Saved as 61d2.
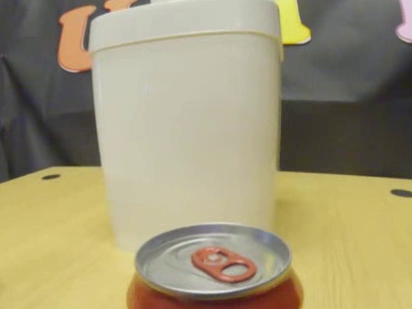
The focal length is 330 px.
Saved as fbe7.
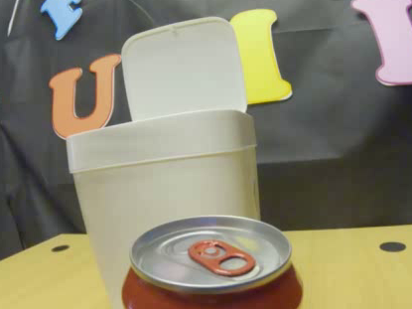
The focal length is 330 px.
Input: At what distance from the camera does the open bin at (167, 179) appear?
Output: 31.0 centimetres
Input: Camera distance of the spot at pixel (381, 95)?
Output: 62.9 centimetres
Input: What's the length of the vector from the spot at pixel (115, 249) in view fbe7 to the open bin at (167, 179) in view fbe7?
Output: 11.9 centimetres
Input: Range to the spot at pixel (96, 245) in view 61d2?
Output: 35.6 centimetres
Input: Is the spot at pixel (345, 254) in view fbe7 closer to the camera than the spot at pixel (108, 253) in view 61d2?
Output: No
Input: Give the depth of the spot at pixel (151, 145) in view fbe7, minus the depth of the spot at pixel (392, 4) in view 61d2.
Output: -27.4 centimetres
